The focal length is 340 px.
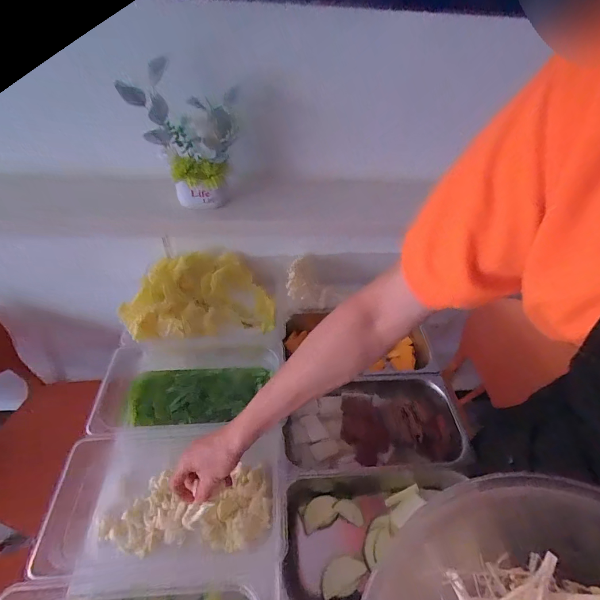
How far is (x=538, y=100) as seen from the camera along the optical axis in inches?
8.14

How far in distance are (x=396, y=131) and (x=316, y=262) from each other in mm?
623

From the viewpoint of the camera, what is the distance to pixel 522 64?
0.99 m

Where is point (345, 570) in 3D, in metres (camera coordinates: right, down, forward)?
(0.066, 0.395, 0.492)

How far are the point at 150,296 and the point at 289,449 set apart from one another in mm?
411

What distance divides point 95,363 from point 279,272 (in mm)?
736

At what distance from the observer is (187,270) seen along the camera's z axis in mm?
765

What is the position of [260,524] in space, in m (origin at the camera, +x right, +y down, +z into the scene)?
(-0.061, 0.343, 0.514)

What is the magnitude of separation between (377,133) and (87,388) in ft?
4.23

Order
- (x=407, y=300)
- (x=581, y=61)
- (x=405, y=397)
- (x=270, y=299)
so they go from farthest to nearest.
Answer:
1. (x=270, y=299)
2. (x=405, y=397)
3. (x=407, y=300)
4. (x=581, y=61)

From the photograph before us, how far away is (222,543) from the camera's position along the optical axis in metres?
0.50

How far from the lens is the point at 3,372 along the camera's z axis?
1000 millimetres

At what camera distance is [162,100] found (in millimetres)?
663

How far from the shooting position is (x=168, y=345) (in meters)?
0.65

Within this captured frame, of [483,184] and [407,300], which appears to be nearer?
[483,184]

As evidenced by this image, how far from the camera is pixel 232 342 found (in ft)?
2.25

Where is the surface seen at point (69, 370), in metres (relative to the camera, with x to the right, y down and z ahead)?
(-0.751, 0.232, 1.098)

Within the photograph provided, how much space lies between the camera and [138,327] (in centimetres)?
64.4

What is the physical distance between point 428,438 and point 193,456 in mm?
392

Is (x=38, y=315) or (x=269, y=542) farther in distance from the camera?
(x=38, y=315)

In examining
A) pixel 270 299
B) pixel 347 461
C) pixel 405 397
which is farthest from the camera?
pixel 270 299

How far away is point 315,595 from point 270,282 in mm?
621

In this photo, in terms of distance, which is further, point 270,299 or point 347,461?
point 270,299
